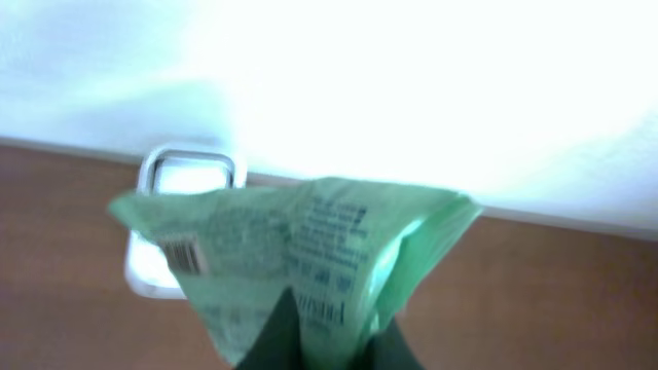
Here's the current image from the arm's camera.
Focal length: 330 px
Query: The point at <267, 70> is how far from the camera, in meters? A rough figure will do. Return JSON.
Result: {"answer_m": 0.26}
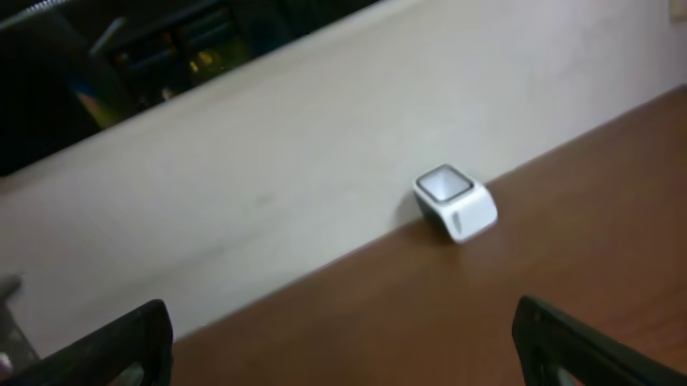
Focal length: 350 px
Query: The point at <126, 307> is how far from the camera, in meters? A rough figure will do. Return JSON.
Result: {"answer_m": 0.64}
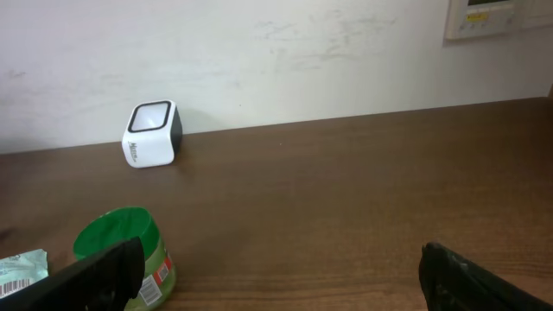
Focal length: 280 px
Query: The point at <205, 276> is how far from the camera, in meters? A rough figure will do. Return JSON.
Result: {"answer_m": 0.30}
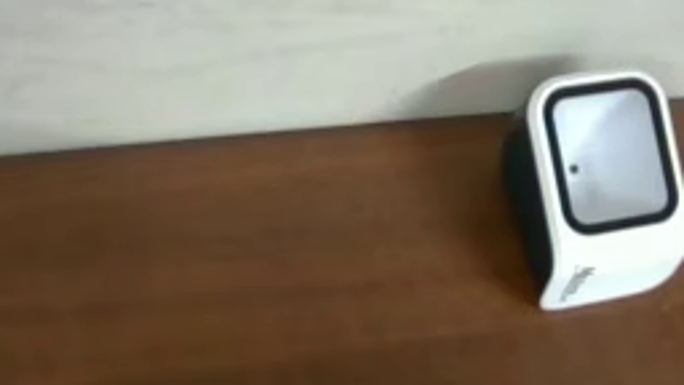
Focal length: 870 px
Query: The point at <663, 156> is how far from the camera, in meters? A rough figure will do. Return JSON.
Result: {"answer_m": 0.50}
